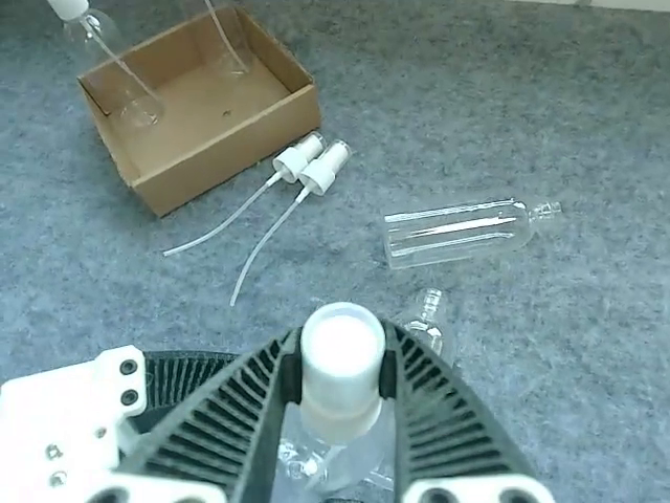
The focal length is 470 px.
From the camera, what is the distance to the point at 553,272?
0.979 ft

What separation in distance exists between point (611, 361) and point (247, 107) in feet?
1.087

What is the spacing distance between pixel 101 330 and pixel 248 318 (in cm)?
10.2

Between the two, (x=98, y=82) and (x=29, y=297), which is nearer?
(x=29, y=297)

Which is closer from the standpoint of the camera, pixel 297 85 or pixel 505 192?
pixel 505 192

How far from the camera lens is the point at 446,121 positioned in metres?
0.373

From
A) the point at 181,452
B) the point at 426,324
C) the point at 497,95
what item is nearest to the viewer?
the point at 181,452

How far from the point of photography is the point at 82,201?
38.1 cm

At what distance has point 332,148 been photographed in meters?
0.351

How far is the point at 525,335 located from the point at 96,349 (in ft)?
0.900

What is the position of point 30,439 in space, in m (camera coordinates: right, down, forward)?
(-0.090, 0.053, 0.133)

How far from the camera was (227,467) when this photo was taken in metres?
0.079

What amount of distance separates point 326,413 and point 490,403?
0.529 feet

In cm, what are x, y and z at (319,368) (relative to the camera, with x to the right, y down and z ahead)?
(-0.7, 2.9, 11.7)

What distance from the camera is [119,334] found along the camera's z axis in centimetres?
31.8

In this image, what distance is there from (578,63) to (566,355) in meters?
0.247

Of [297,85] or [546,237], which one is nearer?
[546,237]

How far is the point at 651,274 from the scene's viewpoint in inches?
11.42

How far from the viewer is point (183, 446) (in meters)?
0.080

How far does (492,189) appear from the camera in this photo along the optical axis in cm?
33.6

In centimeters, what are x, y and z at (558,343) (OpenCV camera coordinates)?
(12.3, 5.3, 27.7)

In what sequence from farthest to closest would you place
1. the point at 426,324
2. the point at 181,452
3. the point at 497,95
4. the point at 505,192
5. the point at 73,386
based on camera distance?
1. the point at 497,95
2. the point at 505,192
3. the point at 426,324
4. the point at 73,386
5. the point at 181,452
